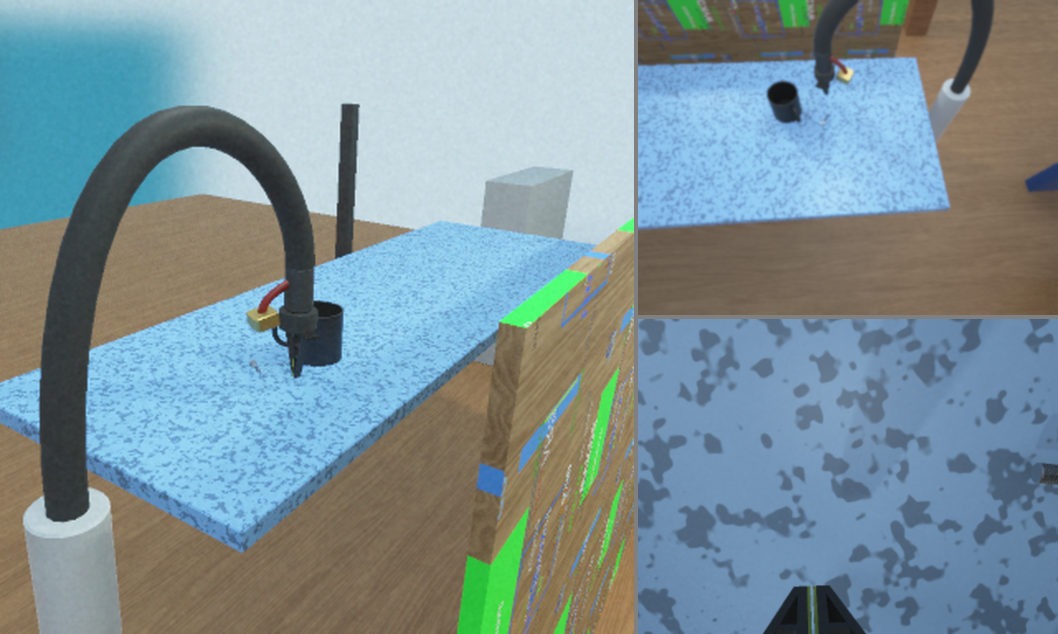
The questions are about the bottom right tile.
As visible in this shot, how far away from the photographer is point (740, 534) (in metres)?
0.119

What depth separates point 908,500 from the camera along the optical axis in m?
0.123

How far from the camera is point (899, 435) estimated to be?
0.387ft

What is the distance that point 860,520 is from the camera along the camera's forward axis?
0.123 meters

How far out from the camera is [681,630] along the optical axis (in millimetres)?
124

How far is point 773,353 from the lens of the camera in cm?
10.9

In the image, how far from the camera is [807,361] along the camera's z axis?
0.111 m

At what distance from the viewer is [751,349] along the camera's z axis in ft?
0.355

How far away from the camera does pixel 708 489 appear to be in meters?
0.115
